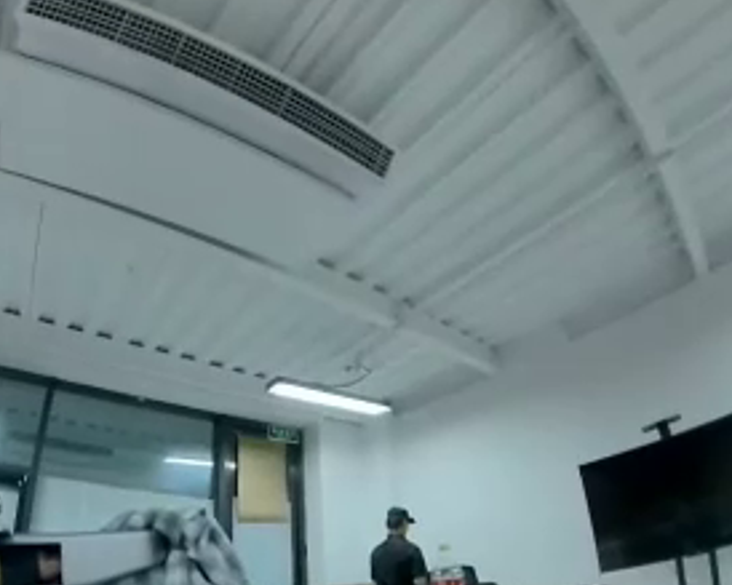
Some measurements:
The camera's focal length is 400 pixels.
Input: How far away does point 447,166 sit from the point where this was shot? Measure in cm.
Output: 210.9
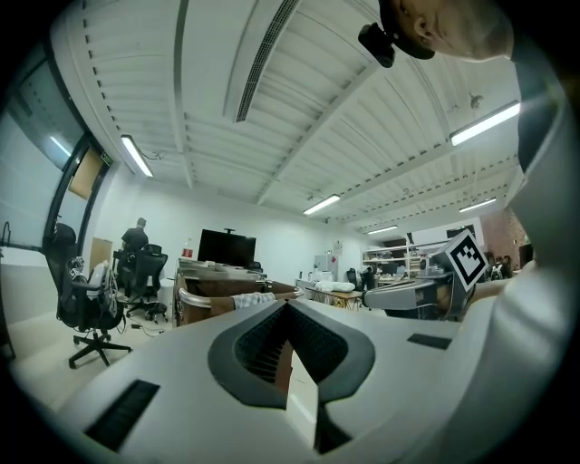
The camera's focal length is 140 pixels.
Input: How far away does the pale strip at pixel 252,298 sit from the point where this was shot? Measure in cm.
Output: 33.8
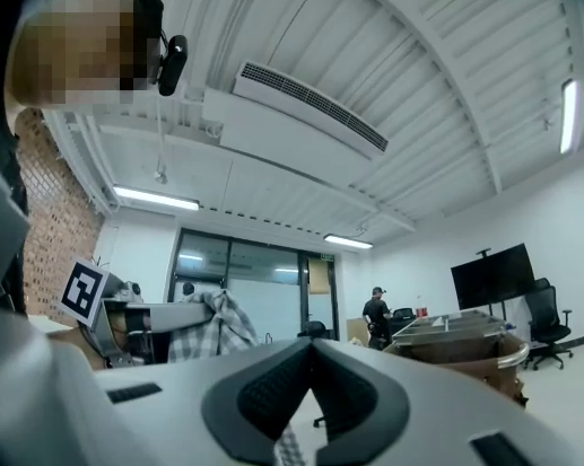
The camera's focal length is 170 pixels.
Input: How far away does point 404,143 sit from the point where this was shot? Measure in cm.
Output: 166.9
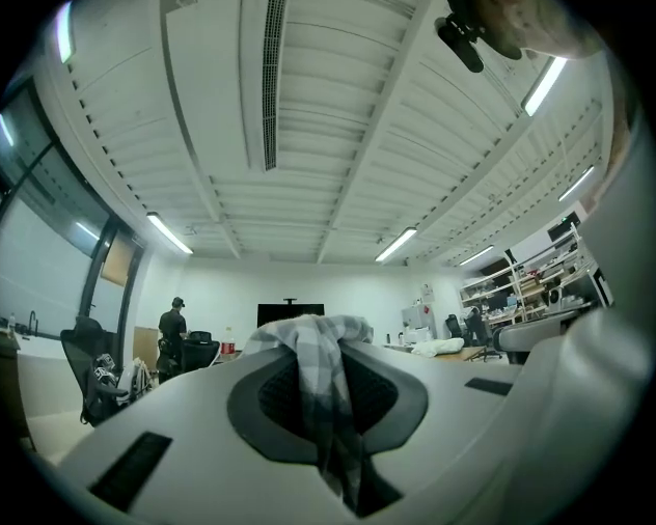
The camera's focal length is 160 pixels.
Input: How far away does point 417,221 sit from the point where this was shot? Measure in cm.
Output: 282.3
